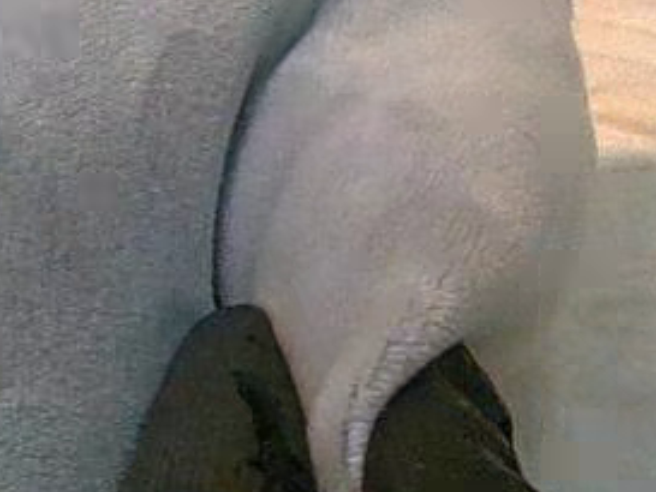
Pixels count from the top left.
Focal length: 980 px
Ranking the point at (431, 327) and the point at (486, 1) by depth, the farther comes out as the point at (486, 1).
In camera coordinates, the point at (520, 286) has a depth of 0.085 m.
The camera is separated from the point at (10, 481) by 0.084 m.
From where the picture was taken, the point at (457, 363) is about 0.078 m away.
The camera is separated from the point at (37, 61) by 0.106 m.
